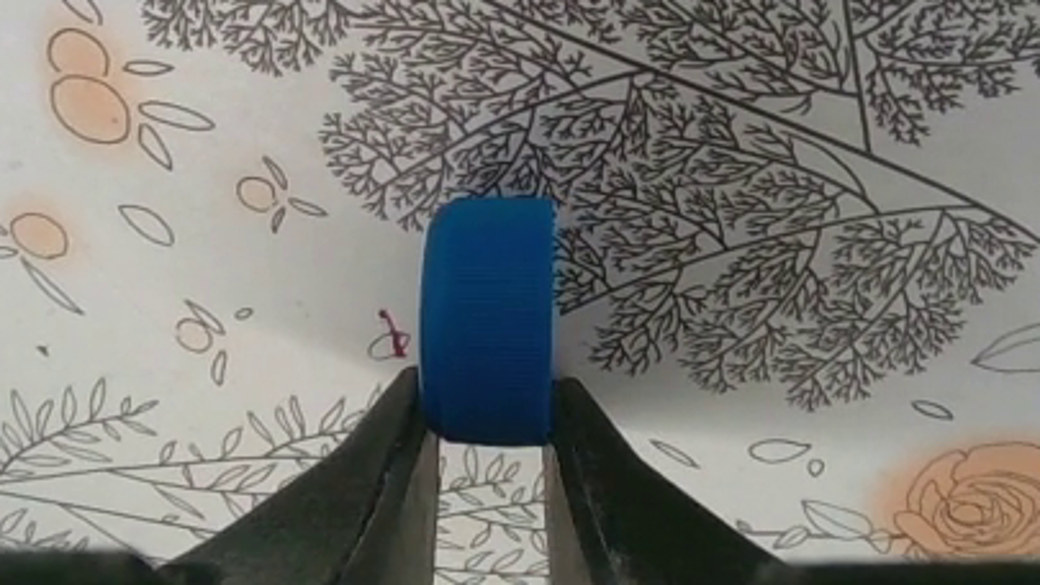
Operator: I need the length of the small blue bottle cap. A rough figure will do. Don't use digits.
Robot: Three centimetres.
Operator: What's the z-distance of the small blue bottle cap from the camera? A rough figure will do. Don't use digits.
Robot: Twelve centimetres.
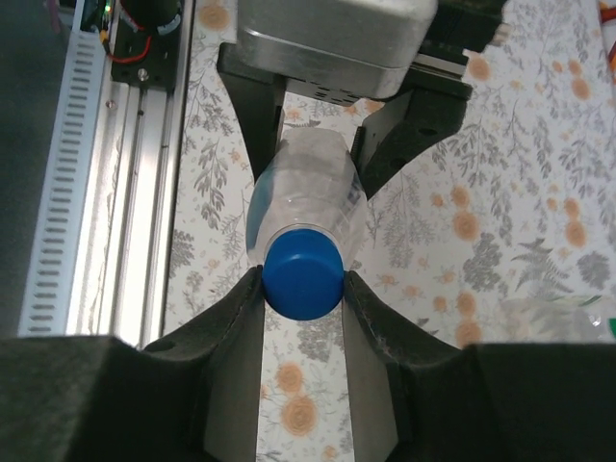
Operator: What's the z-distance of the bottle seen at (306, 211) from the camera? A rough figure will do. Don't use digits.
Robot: Sixteen centimetres.
